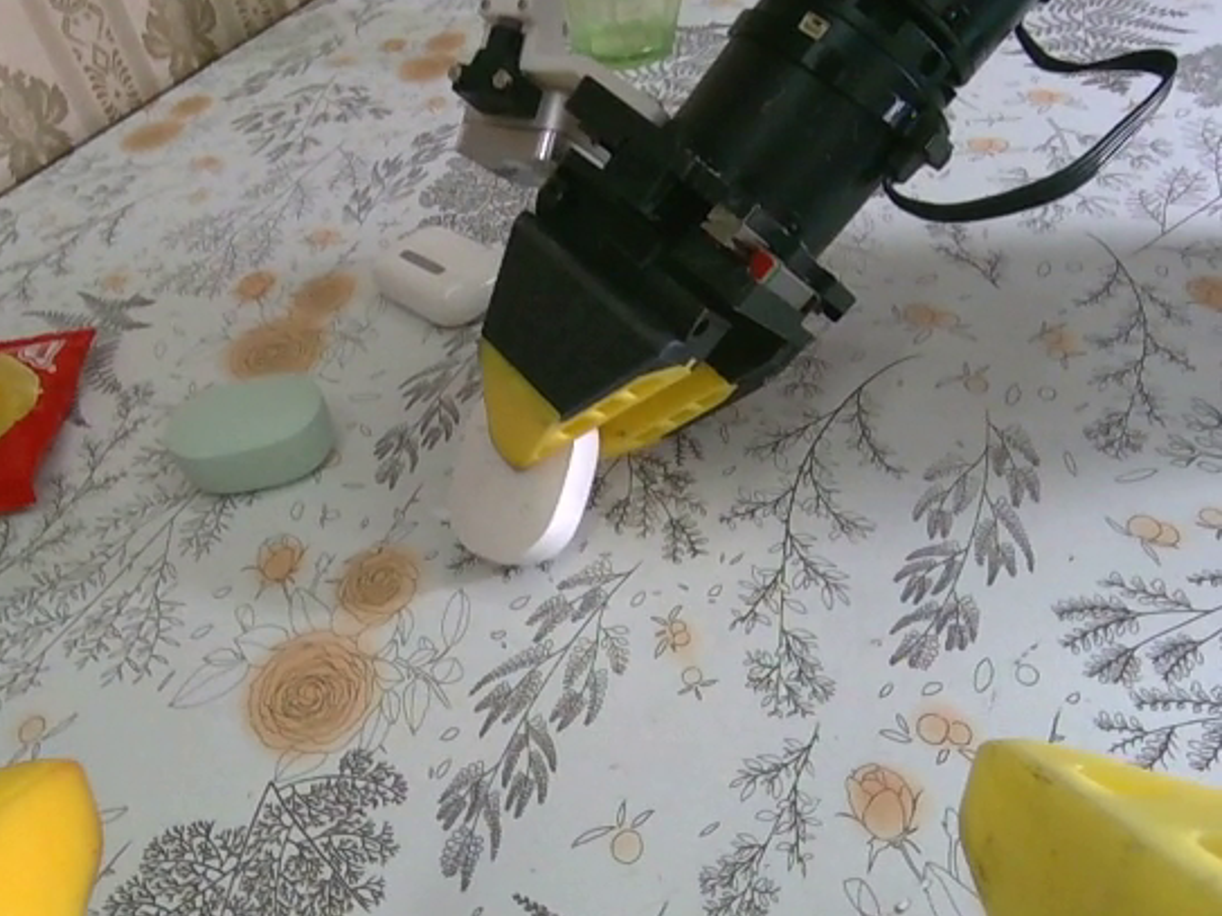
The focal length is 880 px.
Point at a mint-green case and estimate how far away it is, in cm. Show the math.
Location: (246, 433)
Edge pixels: (166, 450), (330, 421)
Apparent span = sqrt((330 - 166)^2 + (450 - 421)^2) = 167 px
Real span ≈ 6.0 cm
Distance = focal length * real span / apparent span = 880 * 6.0 / 167 = 31.6 cm
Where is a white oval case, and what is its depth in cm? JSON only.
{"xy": [523, 509], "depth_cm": 26.7}
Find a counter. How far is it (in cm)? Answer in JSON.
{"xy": [793, 678], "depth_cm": 24.7}
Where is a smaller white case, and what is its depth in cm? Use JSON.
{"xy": [442, 277], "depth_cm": 36.8}
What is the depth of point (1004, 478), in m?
0.28
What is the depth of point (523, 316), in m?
0.24
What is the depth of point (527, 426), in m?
0.24
